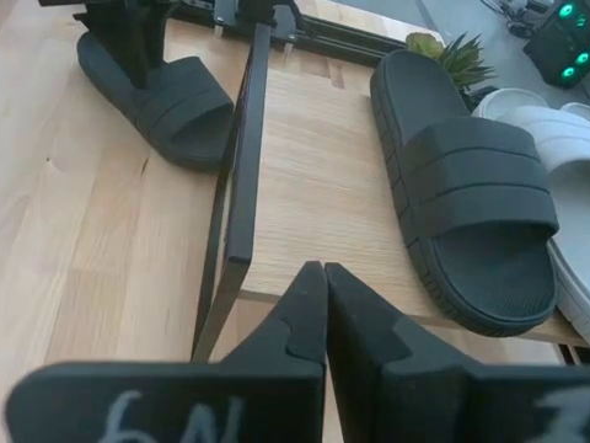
1. Relative to the camera, where is the black slide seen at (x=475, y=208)? Axes are x right, y down, z forward; units are millimetres.
[104, -6, 219]
2. Report x, y, z in millimetres for the textured footbed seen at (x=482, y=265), relative to the camera, with axes x right, y down, z forward.
[112, 26, 228]
